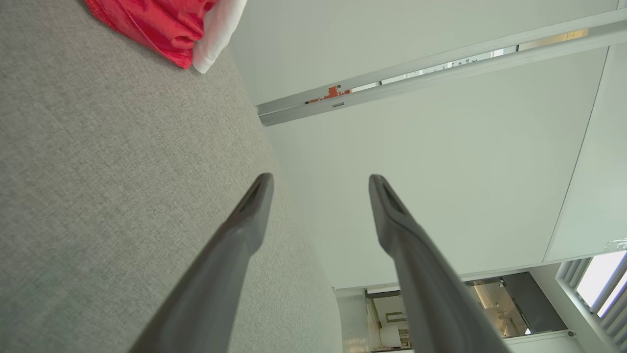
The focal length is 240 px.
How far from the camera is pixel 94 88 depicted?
148 millimetres

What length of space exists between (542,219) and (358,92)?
88.0cm

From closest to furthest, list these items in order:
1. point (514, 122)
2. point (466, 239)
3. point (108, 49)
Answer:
point (108, 49) < point (514, 122) < point (466, 239)

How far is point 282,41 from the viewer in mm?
639

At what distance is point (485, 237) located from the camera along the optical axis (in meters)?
0.95

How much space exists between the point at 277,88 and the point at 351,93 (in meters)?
0.22

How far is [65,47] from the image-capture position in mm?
136

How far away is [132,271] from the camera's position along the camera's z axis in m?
0.15

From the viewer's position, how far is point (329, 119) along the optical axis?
29.41 inches

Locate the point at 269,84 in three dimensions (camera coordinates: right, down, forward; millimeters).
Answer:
(-129, -249, 703)

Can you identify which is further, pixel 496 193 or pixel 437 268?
pixel 496 193

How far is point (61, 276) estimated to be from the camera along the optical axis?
117mm

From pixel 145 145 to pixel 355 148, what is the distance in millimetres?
671

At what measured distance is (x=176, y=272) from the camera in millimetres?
181

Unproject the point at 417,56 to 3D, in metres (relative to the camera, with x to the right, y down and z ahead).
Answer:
(0.280, -0.302, 0.633)

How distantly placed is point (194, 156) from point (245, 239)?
0.18 meters

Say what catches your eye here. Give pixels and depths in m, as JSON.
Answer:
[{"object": "garment", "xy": [161, 24], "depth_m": 0.182}]

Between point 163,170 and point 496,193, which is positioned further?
point 496,193
